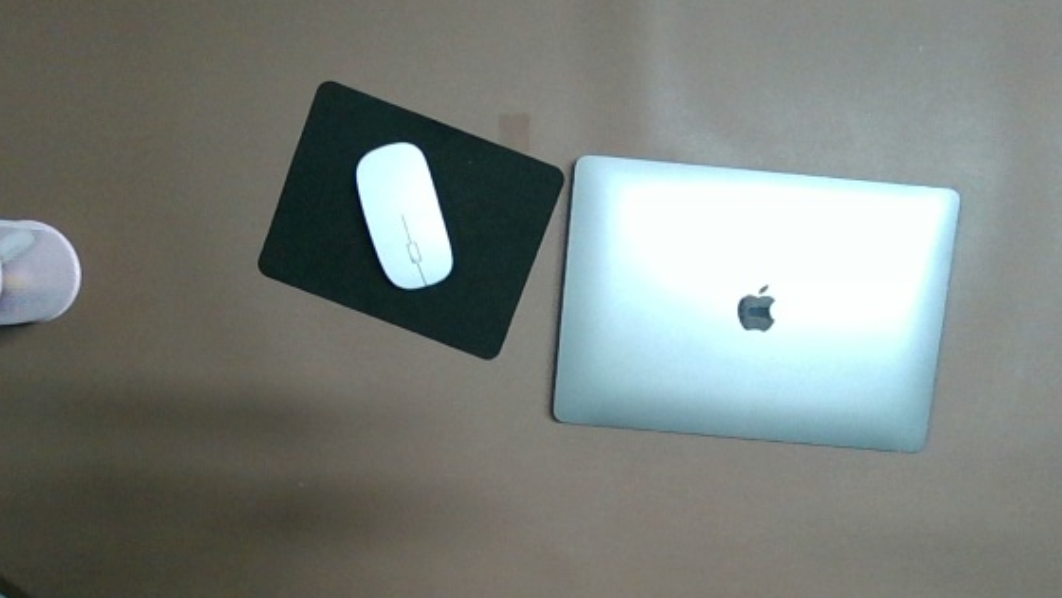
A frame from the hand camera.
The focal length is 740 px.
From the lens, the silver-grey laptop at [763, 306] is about 581 millimetres away.
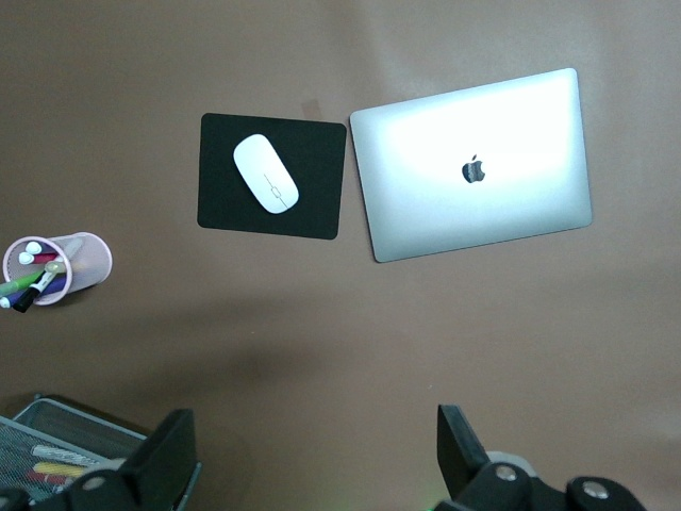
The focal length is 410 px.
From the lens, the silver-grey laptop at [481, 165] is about 561 millimetres away.
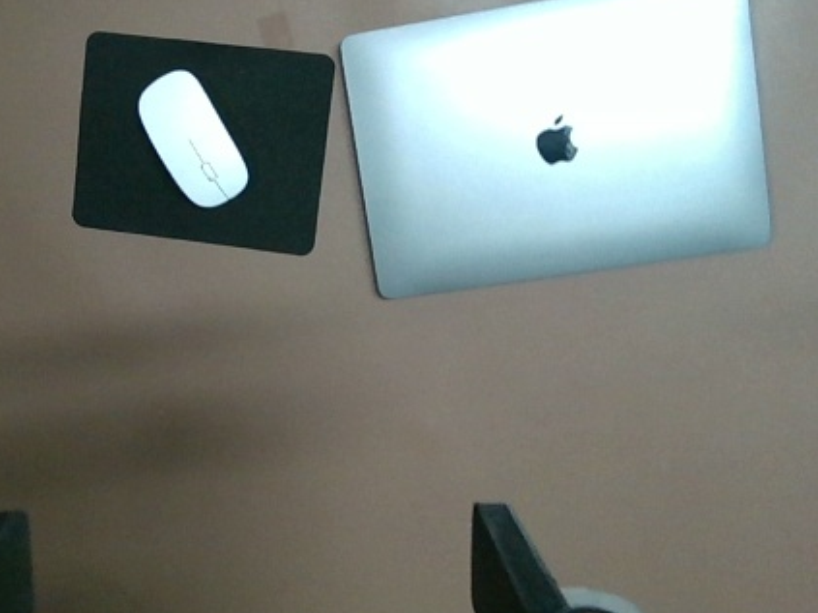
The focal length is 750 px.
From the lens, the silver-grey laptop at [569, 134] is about 575 millimetres away.
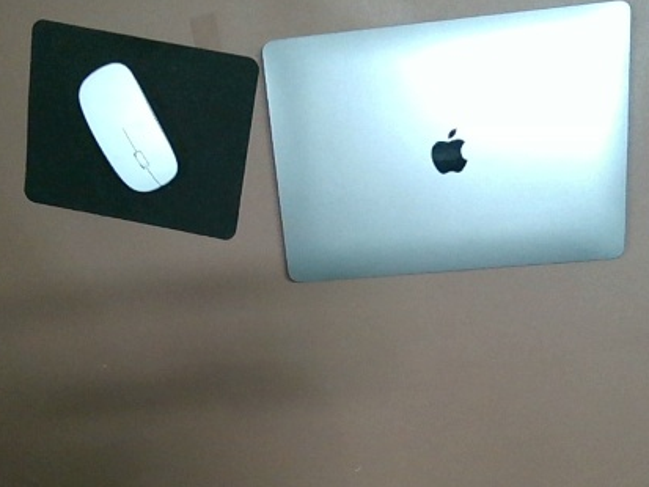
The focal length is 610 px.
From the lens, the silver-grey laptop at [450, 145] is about 527 millimetres away.
